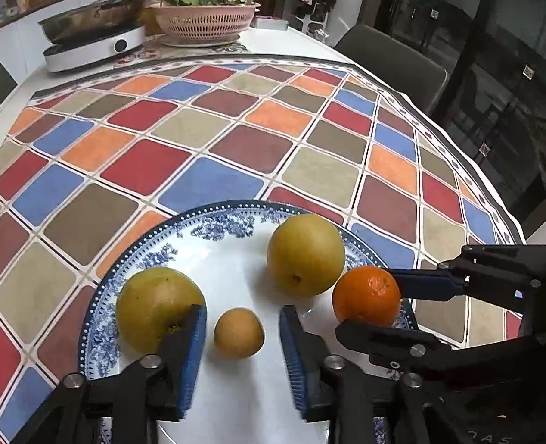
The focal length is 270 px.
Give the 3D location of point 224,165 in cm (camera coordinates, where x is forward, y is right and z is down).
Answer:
(24.1, -4.4, -5.3)

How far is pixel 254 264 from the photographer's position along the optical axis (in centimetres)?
17.8

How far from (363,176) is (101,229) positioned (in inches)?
9.99

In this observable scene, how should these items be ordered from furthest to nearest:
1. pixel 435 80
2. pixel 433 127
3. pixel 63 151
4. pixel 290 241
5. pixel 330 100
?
pixel 435 80 → pixel 433 127 → pixel 330 100 → pixel 63 151 → pixel 290 241

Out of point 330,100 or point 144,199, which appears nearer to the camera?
point 144,199

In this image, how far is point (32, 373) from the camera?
98 mm

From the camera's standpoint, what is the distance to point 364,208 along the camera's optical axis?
0.240 metres

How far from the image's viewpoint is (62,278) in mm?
144

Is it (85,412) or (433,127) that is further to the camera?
(433,127)

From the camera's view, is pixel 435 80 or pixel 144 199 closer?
pixel 144 199

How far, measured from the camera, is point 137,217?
0.189m

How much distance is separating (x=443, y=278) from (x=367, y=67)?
68.6cm

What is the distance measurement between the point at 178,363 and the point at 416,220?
256mm

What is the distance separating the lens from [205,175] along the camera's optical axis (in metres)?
0.229

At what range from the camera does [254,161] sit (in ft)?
0.821

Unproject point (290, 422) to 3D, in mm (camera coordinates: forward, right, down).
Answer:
(120, 14, 114)

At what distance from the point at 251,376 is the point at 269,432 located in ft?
0.120

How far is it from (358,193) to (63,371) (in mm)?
286

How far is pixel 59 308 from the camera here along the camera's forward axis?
0.431 ft

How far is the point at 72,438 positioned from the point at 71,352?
0.391 ft

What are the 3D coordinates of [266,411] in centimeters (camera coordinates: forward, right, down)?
(12.3, -0.1, 10.6)

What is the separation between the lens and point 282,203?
0.203 metres

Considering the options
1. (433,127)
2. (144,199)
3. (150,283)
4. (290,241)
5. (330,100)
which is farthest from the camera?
(433,127)
